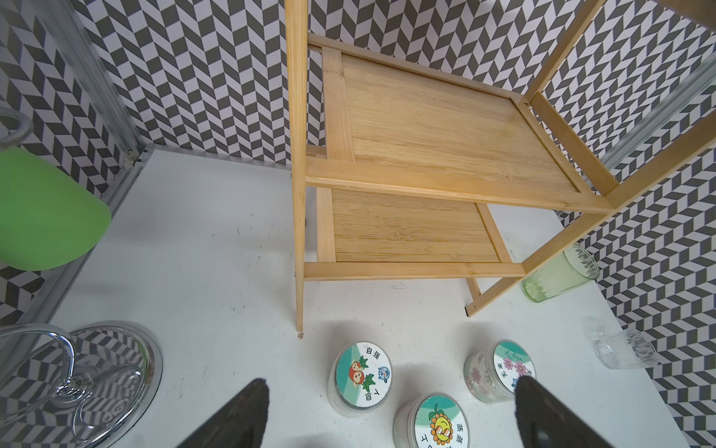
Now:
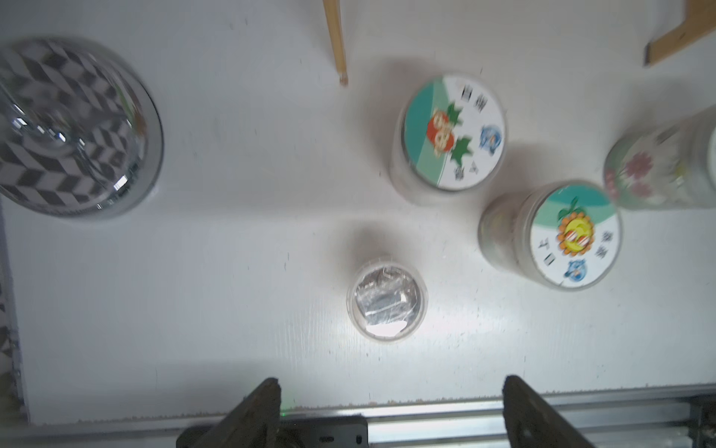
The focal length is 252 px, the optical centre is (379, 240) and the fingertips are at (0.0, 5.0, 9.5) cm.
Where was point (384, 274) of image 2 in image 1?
out of view
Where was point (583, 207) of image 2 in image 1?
[441, 409]
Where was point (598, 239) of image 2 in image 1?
[455, 430]
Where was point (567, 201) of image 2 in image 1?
[432, 406]
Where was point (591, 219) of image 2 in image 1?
[448, 417]
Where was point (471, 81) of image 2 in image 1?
[371, 344]
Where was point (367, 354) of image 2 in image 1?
out of view
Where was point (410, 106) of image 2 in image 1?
[340, 359]
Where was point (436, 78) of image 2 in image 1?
[353, 344]
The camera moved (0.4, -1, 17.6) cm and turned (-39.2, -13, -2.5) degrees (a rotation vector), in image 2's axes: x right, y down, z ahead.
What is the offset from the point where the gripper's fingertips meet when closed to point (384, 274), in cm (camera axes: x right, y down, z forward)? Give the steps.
Same point in image 1: out of view, so can't triangulate
Estimated depth ~ 21.4 cm
Right of the camera ~ 0.4 cm
Down from the camera ~ 2.7 cm
From the fingertips = (right, down, depth) - fingertips = (0.4, 2.7, 21.4) - (0.0, 5.0, 9.5) = (0.4, -2.3, 11.9) cm
Would the fingertips close on that exact spot? no
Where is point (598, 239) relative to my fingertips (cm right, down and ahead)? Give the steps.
Same point in image 1: (455, 430)
Lens distortion: small
Without the rotation = (455, 430) rotated by (39.2, 13, 2.5) degrees = (496, 239)
Parallax in x = 496 - 598 = -102 px
Pixels from centre = 496 - 379 = 117 px
Depth = (focal length * move right - pixels from centre * move ahead) / parallax = (252 * 0.4 - 117 * 17.6) / (-102) = (100.8 - 2059.2) / (-102) = -1958.4 / (-102) = 19.2 cm
Right of the camera ~ 16.6 cm
Down from the camera ~ -0.2 cm
From the fingertips = (right, down, depth) - fingertips = (16.6, -0.2, 19.2) - (0.0, 5.0, 9.5) = (16.6, -5.2, 9.7) cm
Would the fingertips close on that exact spot? no
